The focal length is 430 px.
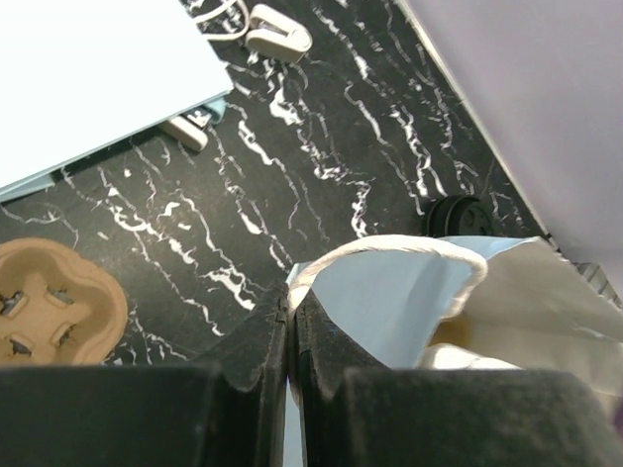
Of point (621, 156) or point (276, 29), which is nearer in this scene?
point (276, 29)

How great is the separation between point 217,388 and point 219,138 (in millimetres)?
405

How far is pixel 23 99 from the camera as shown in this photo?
12.27 inches

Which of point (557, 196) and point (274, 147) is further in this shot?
point (557, 196)

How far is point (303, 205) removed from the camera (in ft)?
1.475

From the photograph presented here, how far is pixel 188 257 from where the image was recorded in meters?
0.388

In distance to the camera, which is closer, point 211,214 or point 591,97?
point 211,214

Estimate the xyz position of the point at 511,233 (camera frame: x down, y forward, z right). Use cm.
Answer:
(0.1, 58.9, 27.2)

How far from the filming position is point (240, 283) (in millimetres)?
407

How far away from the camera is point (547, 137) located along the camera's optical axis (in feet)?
1.896

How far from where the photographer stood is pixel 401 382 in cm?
3.3

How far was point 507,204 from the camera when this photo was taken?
0.595 m

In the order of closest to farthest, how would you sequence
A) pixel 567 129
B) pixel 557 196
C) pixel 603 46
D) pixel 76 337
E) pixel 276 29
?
1. pixel 76 337
2. pixel 276 29
3. pixel 603 46
4. pixel 567 129
5. pixel 557 196

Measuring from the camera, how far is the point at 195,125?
38.4cm

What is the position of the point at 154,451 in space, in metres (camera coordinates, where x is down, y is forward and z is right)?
(0.015, 0.029, -0.011)

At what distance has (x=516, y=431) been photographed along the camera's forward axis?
0.100 ft

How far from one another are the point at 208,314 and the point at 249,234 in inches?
3.34

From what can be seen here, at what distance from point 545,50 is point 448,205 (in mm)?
222

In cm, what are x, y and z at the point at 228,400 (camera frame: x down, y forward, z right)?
(1.6, 3.9, -0.8)

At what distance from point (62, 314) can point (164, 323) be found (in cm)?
8.1

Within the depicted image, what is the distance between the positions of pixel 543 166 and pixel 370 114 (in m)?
0.279

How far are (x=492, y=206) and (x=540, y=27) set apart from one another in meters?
0.219

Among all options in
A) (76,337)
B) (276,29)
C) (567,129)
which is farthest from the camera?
(567,129)
